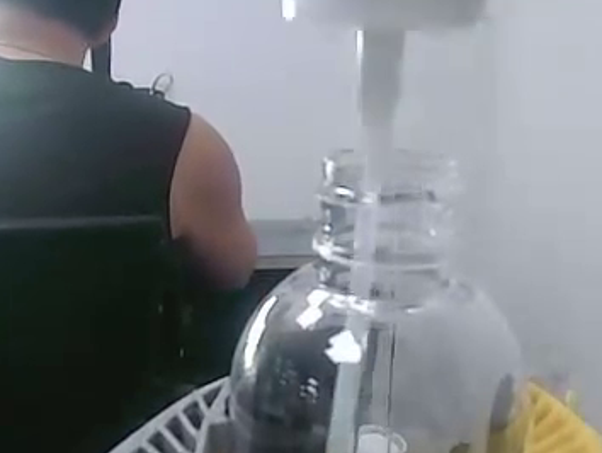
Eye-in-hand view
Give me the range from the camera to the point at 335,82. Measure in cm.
174.2

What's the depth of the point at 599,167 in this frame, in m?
1.180

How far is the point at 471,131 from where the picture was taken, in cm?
133.3

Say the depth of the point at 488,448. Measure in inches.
4.2

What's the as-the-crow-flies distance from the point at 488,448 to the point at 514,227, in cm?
123.5

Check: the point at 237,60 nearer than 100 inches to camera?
yes

